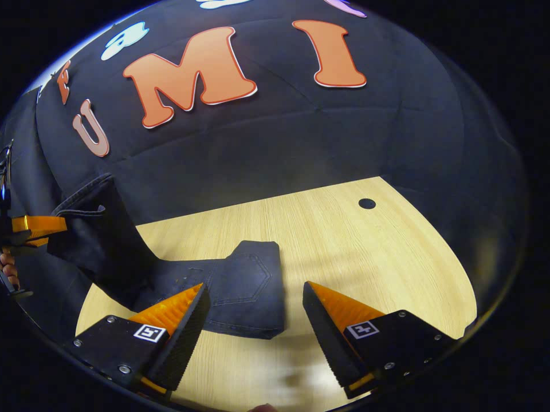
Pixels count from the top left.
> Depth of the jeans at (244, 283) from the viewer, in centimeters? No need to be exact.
Looks like 29 centimeters.
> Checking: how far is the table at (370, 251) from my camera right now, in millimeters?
Around 367 millimeters.
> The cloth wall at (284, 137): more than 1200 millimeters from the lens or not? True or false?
false
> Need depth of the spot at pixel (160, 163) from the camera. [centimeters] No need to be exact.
It's about 53 centimeters away.
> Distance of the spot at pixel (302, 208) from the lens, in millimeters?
I'd say 561 millimeters.
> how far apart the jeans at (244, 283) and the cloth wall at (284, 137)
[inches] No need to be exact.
~18 inches
